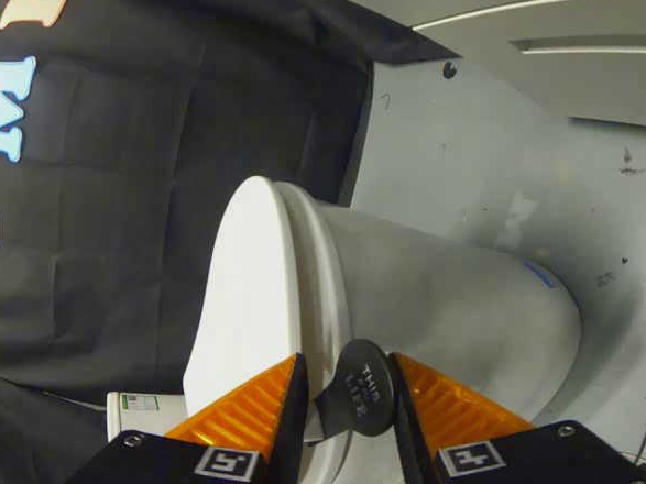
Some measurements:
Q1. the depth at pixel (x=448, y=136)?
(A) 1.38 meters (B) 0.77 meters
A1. (B) 0.77 meters

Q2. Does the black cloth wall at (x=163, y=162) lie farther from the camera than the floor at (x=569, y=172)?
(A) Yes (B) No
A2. (A) Yes

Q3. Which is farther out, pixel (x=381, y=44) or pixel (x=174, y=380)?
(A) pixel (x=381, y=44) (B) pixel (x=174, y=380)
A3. (B) pixel (x=174, y=380)

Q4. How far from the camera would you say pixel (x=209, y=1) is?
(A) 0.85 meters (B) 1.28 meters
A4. (A) 0.85 meters

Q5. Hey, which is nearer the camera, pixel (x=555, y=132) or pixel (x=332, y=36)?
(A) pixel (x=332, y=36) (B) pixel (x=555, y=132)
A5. (B) pixel (x=555, y=132)

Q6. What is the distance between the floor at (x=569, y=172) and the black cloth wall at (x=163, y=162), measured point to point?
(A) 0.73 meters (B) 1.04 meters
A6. (B) 1.04 meters

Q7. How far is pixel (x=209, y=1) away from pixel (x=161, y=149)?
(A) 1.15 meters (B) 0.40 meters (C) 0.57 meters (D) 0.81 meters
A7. (C) 0.57 meters

